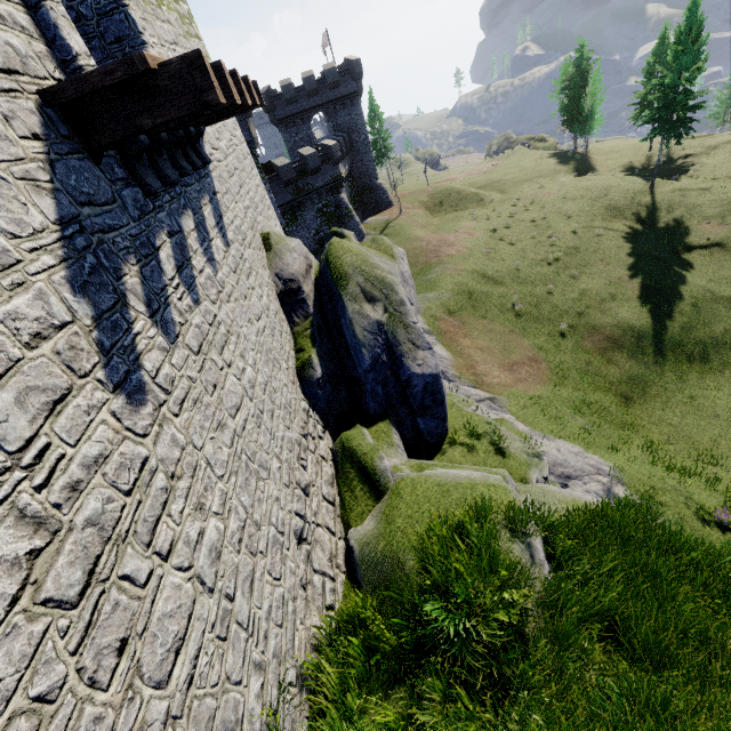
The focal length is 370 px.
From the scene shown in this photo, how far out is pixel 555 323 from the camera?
27.1 meters

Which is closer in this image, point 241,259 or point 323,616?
point 323,616

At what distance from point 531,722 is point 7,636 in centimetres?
536

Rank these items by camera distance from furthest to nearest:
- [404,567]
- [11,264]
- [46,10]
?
[404,567], [46,10], [11,264]

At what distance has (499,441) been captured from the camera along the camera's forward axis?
42.9ft

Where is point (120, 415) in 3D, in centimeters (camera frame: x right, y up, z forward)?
(-249, -51, 372)

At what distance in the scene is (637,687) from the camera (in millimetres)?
4555

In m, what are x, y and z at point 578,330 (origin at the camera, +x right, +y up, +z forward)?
(15.55, 2.54, 26.69)

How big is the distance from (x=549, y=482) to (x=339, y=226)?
34.5 m

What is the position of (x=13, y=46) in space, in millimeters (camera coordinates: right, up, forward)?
(-3709, 3361, 3848)

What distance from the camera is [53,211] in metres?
3.68

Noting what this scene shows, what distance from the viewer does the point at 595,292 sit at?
28.9 meters

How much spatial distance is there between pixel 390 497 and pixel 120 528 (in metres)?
6.49

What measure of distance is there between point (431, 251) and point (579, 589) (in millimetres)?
32378

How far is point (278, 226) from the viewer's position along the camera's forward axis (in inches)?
631

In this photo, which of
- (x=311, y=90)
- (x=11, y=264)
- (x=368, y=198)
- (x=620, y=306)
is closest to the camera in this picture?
(x=11, y=264)

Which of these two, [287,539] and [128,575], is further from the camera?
[287,539]

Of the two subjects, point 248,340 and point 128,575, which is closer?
point 128,575

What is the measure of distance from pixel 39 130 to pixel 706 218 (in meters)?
45.8

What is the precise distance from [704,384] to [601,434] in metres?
10.2

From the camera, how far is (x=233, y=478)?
218 inches

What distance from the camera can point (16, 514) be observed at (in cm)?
252

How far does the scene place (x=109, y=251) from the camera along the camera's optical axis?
4.34 meters
